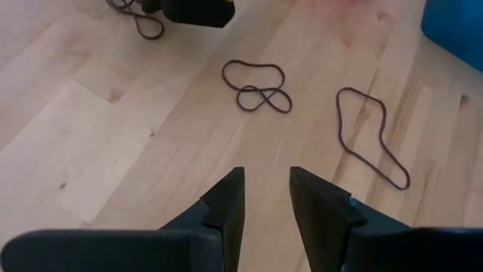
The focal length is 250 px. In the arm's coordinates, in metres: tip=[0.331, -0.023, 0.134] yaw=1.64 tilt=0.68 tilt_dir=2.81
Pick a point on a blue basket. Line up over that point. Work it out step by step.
Blue basket: at (451, 26)
Spot straight below the gripper: (211, 195)
Error right in the image: about 0.322 m
Error up in the image: about 0.230 m
Image right, in the arm's axes = (cos(yaw), sin(yaw)) = (cos(1.64), sin(1.64)) = (-0.069, 0.998)
Image up, in the arm's axes = (-sin(yaw), cos(yaw)) = (-0.998, -0.069)
Move = error right * image right + error up * image up = 0.322 * (-0.069, 0.998) + 0.230 * (-0.998, -0.069) = (-0.252, 0.305) m
Target = tip + move = (0.331, -0.023) + (-0.252, 0.305) = (0.079, 0.282) m
Distance to move = sqrt((-0.252)^2 + 0.305^2) = 0.396 m
Lined up already (within 0.02 m)? 0.396 >= 0.02, so no
